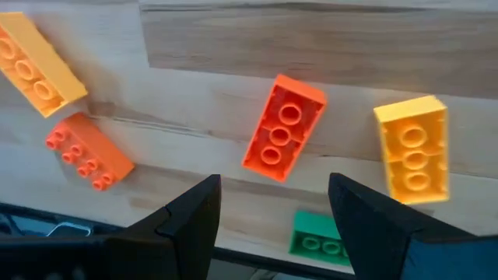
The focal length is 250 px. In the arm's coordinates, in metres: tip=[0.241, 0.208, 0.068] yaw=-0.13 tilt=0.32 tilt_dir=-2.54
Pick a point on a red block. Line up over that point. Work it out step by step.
Red block: pixel (284, 128)
Where the gripper would land: (291, 129)
Error right in the picture ~ -0.003 m
Error up in the picture ~ 0.001 m
Picture right, in the arm's axes = (cos(yaw), sin(yaw)) = (cos(-0.13), sin(-0.13)) = (0.992, -0.130)
Picture up, in the arm's axes = (-sin(yaw), cos(yaw)) = (0.130, 0.992)
Move = error right * picture right + error up * picture up = -0.003 * (0.992, -0.130) + 0.001 * (0.130, 0.992) = (-0.003, 0.001) m
Target = tip + move = (0.241, 0.208) + (-0.003, 0.001) = (0.238, 0.209) m
Distance to move = sqrt((-0.003)**2 + 0.001**2) = 0.003 m
Lined up before the move (within 0.02 m)? 0.003 < 0.02, so yes
